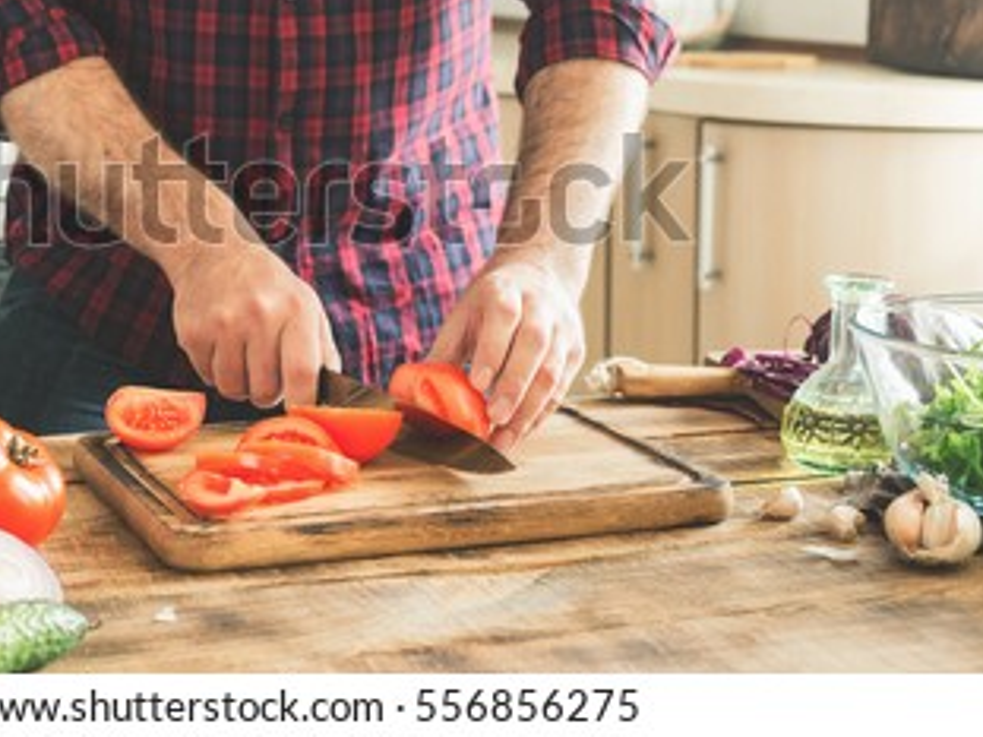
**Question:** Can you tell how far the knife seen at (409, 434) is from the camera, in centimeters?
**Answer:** 237.3 centimeters.

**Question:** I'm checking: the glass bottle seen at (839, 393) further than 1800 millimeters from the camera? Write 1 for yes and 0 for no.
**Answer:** 1

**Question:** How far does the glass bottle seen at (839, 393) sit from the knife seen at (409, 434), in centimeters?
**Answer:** Around 34.7 centimeters.

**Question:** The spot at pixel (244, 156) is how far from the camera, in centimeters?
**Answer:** Depth: 285.4 centimeters.

